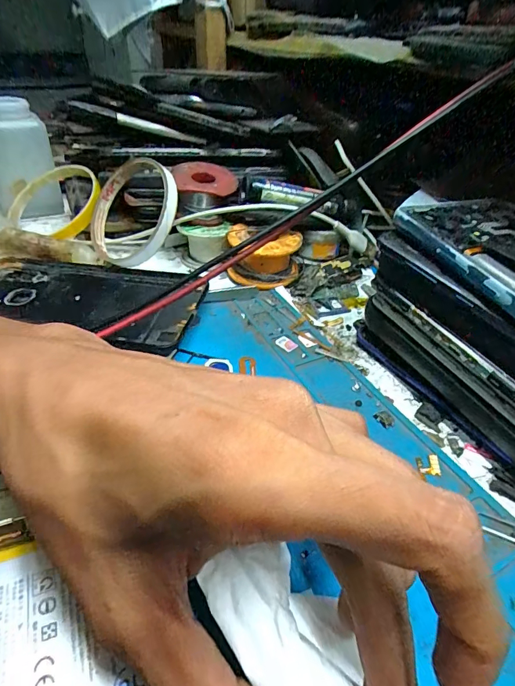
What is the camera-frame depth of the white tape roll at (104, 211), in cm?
32.2
